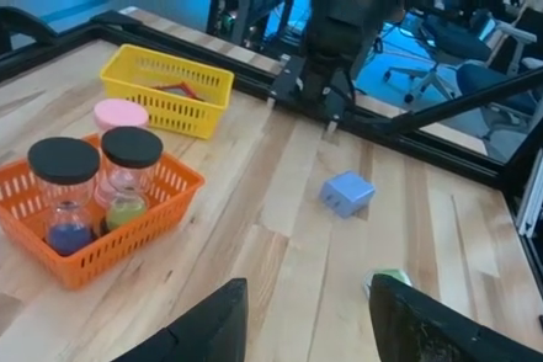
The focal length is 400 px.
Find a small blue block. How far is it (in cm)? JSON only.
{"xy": [346, 191], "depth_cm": 48.3}
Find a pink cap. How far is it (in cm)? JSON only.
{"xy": [117, 112], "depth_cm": 33.7}
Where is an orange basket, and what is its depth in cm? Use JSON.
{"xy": [5, 186], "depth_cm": 31.9}
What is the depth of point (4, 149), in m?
0.410
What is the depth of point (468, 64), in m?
2.622
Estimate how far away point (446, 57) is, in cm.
317.5
